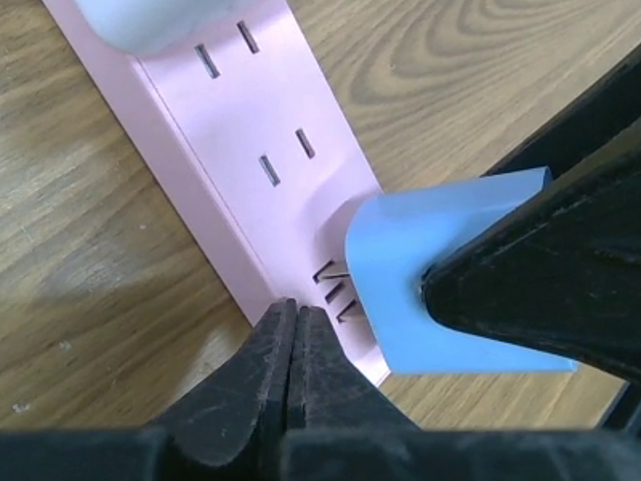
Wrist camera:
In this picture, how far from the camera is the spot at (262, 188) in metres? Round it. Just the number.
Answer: 0.14
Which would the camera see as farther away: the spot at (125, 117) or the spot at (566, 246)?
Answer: spot at (125, 117)
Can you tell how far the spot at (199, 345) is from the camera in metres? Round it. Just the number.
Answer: 0.16
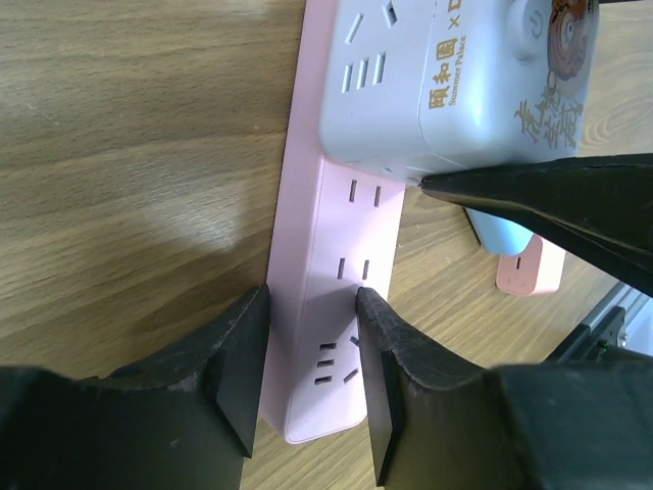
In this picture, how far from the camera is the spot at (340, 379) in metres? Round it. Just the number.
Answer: 0.15
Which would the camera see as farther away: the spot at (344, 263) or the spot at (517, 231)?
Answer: spot at (517, 231)
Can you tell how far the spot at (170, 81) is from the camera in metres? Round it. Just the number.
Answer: 0.12
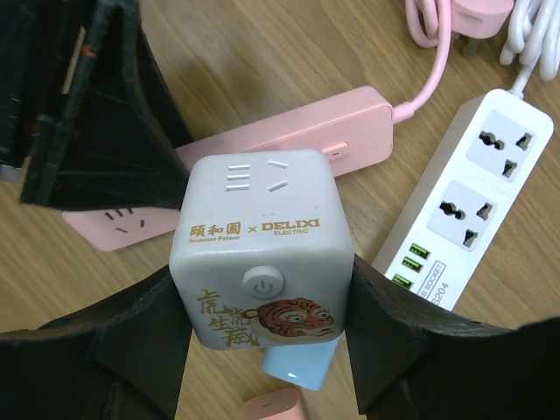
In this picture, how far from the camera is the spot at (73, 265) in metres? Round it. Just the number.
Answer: 0.24
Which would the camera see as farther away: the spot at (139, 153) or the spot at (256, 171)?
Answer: spot at (139, 153)
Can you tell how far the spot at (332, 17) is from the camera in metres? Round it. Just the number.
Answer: 0.24
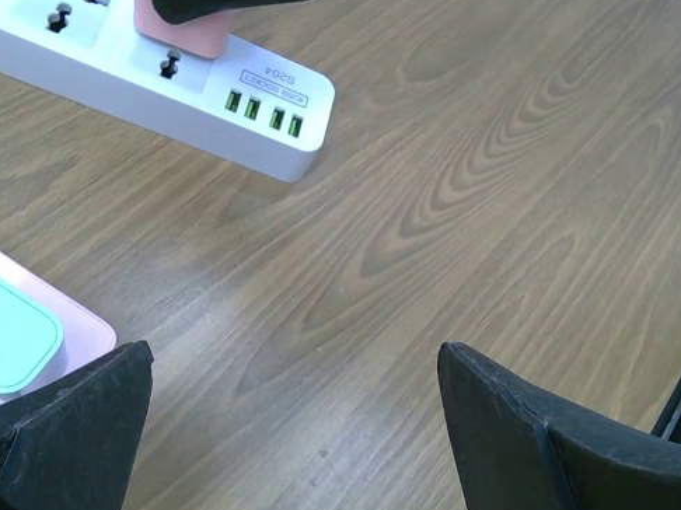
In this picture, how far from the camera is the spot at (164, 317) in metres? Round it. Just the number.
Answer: 0.24
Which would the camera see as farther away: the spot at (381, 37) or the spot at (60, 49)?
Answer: spot at (381, 37)
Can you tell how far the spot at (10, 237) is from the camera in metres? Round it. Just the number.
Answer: 0.23
